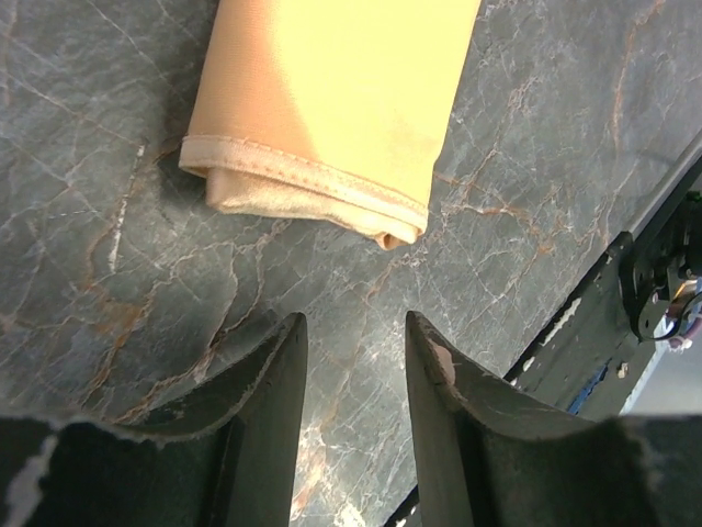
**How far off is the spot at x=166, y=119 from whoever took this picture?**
125 mm

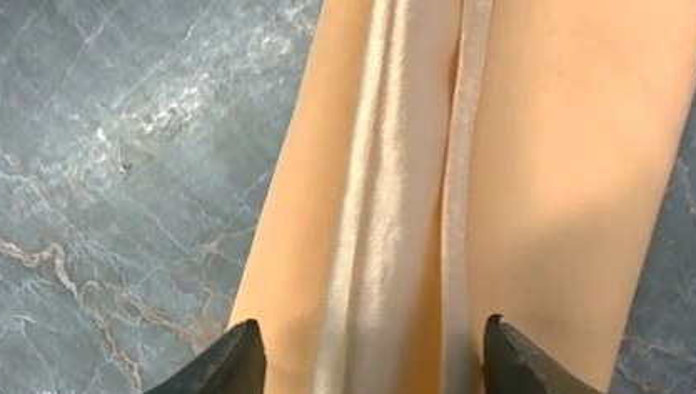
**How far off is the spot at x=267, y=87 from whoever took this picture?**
188 mm

